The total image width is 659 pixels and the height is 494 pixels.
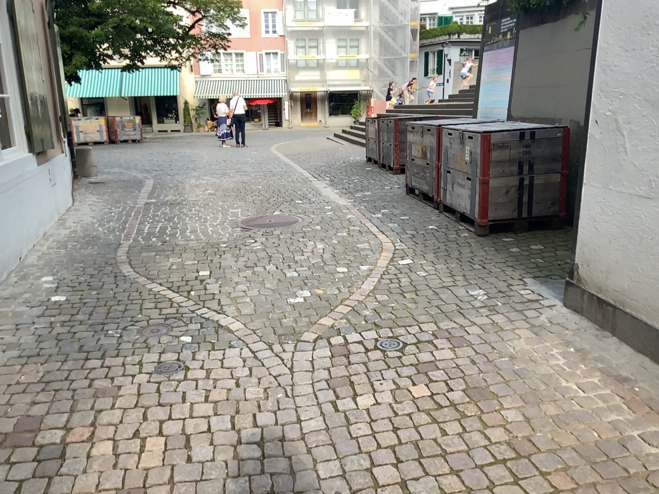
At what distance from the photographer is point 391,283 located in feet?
13.1

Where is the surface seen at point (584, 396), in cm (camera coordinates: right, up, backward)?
(117, -67, -245)

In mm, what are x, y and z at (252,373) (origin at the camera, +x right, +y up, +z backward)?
(-366, -643, -2791)

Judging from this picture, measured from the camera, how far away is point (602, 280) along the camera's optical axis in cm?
302

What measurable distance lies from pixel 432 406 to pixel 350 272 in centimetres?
191

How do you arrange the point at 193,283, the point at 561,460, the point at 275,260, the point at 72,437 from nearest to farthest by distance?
the point at 561,460
the point at 72,437
the point at 193,283
the point at 275,260

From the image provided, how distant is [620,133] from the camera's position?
282 centimetres

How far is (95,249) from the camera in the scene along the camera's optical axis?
16.0 ft

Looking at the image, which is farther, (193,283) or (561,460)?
(193,283)

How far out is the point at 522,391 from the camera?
251 cm

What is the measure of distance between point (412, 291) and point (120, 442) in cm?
219

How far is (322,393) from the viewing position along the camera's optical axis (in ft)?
8.52

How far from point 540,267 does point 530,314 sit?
37.1 inches

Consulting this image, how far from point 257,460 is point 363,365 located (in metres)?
0.86

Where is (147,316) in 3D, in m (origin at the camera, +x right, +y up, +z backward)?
(-1.12, -0.44, -3.46)

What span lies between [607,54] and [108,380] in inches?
122

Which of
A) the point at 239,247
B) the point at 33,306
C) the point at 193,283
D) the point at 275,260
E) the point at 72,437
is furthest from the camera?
the point at 239,247

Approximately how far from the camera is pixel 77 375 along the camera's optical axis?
2.72 meters

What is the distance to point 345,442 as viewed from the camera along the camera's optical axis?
88.0 inches

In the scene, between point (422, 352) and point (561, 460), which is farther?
point (422, 352)

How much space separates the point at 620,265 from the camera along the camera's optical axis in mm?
2875

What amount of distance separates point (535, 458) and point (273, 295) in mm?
2149
